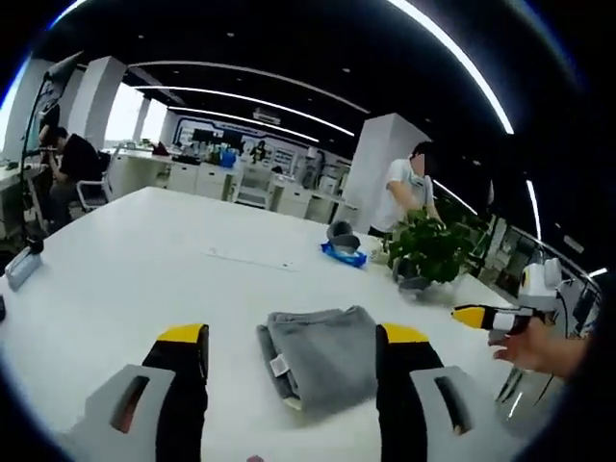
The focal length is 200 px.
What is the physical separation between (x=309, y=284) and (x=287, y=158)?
19.629 feet

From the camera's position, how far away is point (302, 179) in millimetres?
3558

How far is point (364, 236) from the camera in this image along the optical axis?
1.26 m

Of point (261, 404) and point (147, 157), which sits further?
point (147, 157)

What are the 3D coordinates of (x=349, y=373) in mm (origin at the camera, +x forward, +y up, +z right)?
(223, -188, 67)

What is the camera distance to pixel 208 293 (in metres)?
0.35

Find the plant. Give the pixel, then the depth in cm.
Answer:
(428,252), 62.0 cm

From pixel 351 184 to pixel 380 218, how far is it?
7.757 ft

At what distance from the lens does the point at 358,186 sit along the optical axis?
355.8cm

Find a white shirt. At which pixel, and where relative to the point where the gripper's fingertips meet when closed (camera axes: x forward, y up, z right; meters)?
[398,173], offset (1.306, 0.531, 0.779)

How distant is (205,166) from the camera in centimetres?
239.4

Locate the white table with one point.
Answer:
(125, 289)

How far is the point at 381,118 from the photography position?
3.23 metres

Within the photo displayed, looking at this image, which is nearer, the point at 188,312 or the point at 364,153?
the point at 188,312

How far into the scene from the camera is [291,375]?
0.21 meters

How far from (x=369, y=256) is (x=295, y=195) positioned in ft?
6.77

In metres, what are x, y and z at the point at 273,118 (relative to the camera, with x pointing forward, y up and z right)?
(5.437, 3.496, -0.807)

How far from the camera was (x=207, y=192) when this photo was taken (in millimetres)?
2481

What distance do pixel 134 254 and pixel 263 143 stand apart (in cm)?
601.0

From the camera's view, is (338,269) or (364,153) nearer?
(338,269)
